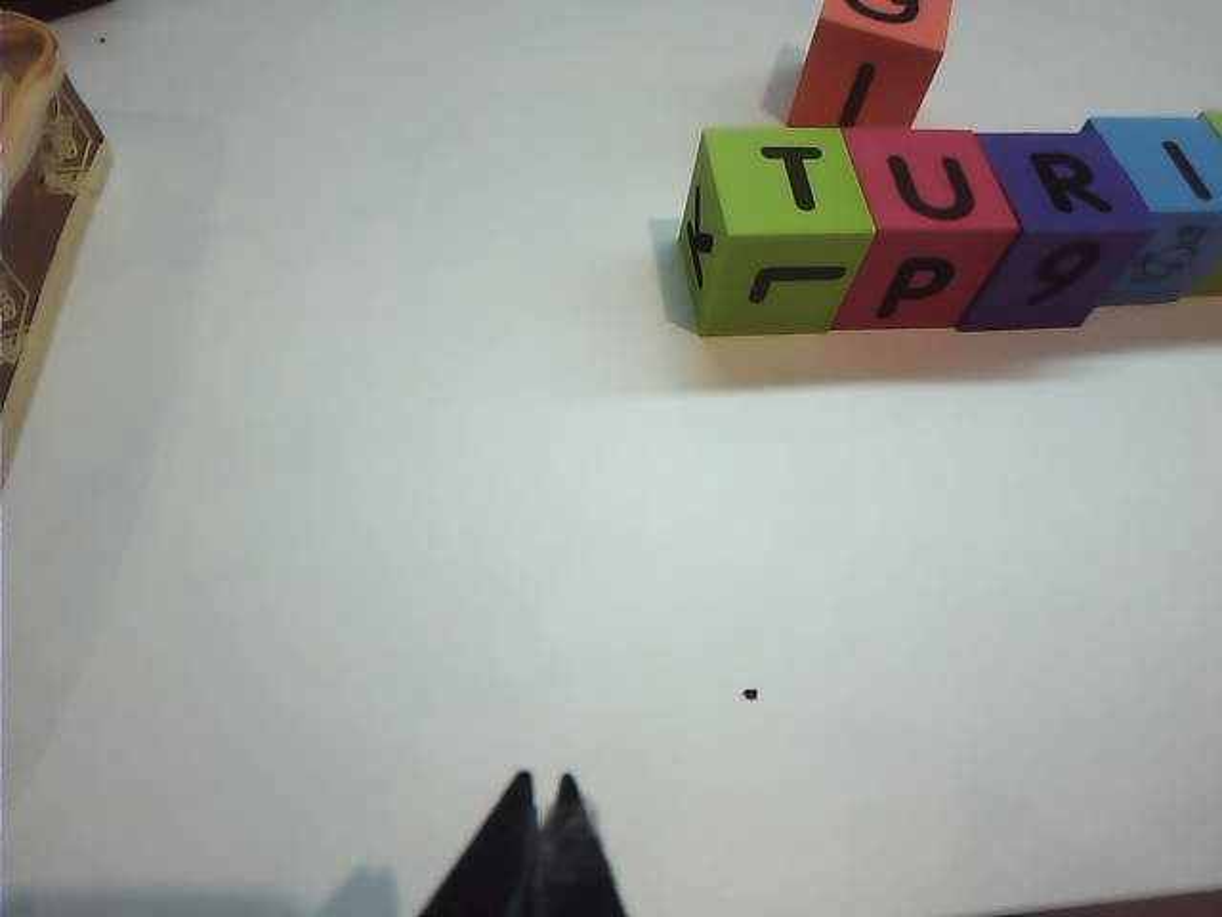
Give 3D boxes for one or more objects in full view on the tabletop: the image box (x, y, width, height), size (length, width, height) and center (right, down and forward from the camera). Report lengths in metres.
- green letter block: [680, 128, 194, 206], [0.052, 0.050, 0.051], [0.054, -0.077, 0.307] m

